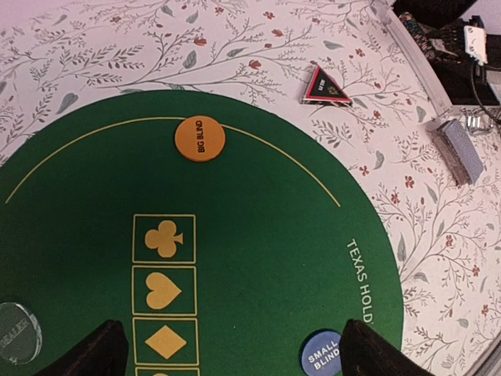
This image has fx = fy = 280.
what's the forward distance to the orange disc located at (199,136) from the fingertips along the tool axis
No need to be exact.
About 20 centimeters.
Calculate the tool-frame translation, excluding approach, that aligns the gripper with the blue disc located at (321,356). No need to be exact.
8 centimeters right / 14 centimeters down.
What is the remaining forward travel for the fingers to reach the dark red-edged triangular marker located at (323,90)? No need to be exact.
About 26 centimeters.
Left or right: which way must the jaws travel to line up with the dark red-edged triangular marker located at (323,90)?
Right.
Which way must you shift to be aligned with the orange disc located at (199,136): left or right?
Left.
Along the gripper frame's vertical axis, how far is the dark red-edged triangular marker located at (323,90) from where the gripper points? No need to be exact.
7 centimeters up.
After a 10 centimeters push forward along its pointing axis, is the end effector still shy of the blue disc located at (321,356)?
No.
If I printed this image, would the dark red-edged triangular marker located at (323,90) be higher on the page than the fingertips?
Yes.
